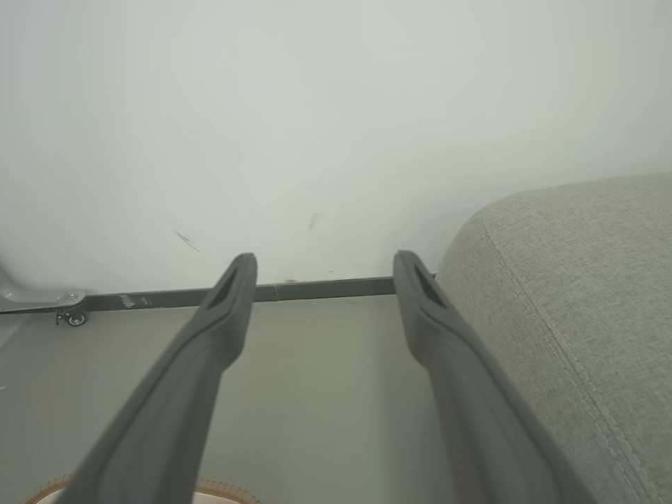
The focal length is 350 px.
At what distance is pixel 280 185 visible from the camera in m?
0.643

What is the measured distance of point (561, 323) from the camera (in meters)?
0.240

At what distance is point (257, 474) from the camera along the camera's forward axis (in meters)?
0.490

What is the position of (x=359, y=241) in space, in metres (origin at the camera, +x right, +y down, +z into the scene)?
(0.048, -0.021, 0.705)

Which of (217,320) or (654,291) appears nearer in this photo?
(217,320)

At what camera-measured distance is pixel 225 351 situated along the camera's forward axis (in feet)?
0.273

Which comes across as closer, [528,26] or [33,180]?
[528,26]

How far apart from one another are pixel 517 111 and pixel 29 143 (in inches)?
33.24

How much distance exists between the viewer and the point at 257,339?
709 millimetres

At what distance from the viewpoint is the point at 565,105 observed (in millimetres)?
555

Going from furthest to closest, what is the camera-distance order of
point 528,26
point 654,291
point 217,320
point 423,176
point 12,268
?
1. point 12,268
2. point 423,176
3. point 528,26
4. point 654,291
5. point 217,320

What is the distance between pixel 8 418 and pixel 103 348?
0.680 ft

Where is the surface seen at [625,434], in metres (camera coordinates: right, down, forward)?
(0.150, 0.094, 0.178)

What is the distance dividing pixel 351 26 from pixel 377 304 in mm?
508

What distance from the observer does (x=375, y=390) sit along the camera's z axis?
0.598 m

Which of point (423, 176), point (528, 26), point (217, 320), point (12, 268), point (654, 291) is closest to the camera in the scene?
point (217, 320)

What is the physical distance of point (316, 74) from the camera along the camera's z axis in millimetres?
542

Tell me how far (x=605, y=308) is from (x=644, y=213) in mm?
120

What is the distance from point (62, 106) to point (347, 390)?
69.9cm

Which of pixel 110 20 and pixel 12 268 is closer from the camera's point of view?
pixel 110 20

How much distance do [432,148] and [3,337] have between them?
1.045 metres

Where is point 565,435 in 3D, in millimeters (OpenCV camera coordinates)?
(134, 108, 202)

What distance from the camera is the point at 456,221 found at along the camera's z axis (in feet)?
2.211
